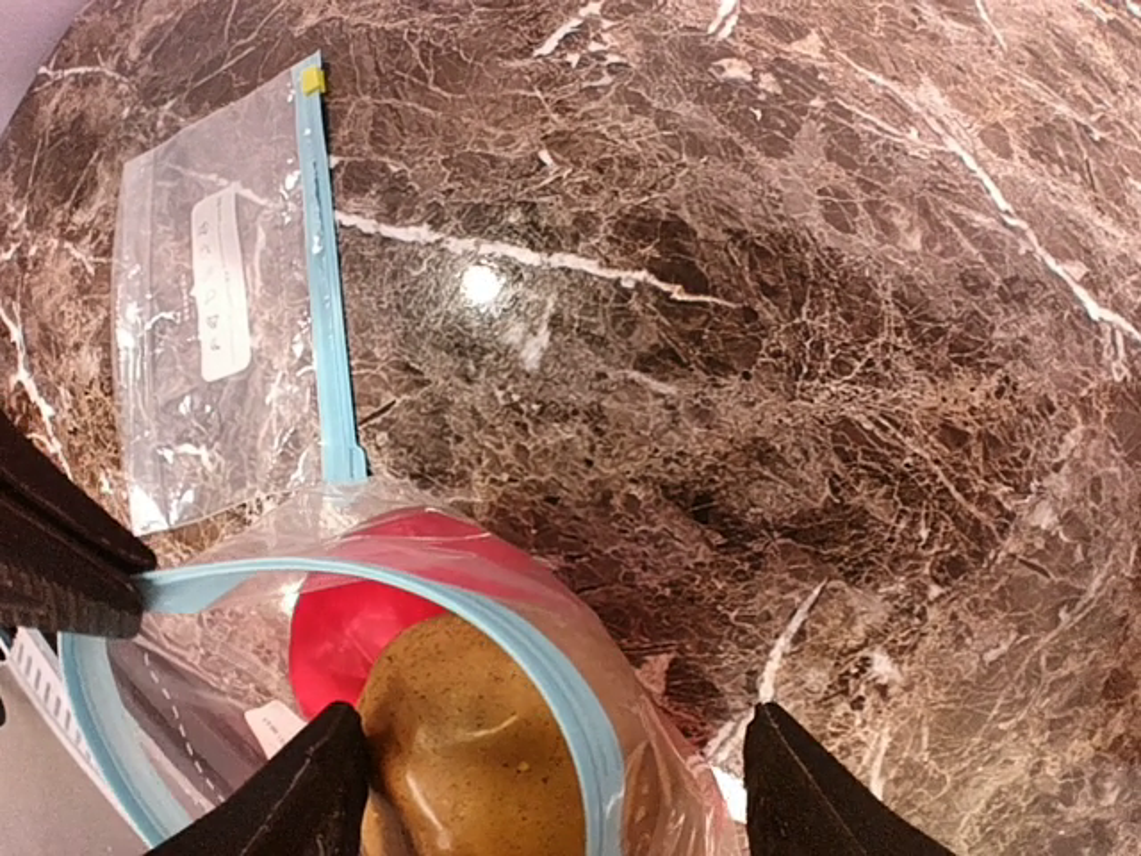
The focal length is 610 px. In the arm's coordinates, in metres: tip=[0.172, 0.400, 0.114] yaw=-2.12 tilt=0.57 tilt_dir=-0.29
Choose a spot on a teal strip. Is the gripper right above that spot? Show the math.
Teal strip: at (343, 455)
Where the gripper would land: (556, 739)
Error right in the image ≈ -0.094 m
Error up in the image ≈ 0.055 m
Image right, in the arm's axes = (cos(yaw), sin(yaw)) = (cos(-2.12), sin(-2.12)) = (-0.522, -0.853)
Image up, in the arm's axes = (-sin(yaw), cos(yaw)) = (0.853, -0.522)
Move = error right × image right + error up × image up = -0.094 × (-0.522, -0.853) + 0.055 × (0.853, -0.522) = (0.096, 0.051) m
New position = tip + move = (0.172, 0.400) + (0.096, 0.051) = (0.268, 0.451) m
Length of the move = √(0.096² + 0.051²) = 0.109 m
Lined up (within 0.02 m)? 0.109 ≥ 0.02, so no
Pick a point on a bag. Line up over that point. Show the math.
Bag: at (232, 352)
Where the gripper would land: (556, 739)
Error right in the image ≈ -0.154 m
Error up in the image ≈ 0.099 m
Image right, in the arm's axes = (cos(yaw), sin(yaw)) = (cos(-2.12), sin(-2.12)) = (-0.522, -0.853)
Image up, in the arm's axes = (-sin(yaw), cos(yaw)) = (0.853, -0.522)
Move = error right × image right + error up × image up = -0.154 × (-0.522, -0.853) + 0.099 × (0.853, -0.522) = (0.165, 0.080) m
New position = tip + move = (0.172, 0.400) + (0.165, 0.080) = (0.337, 0.480) m
Length of the move = √(0.165² + 0.080²) = 0.183 m
Already lined up (within 0.02 m)? 0.183 ≥ 0.02, so no
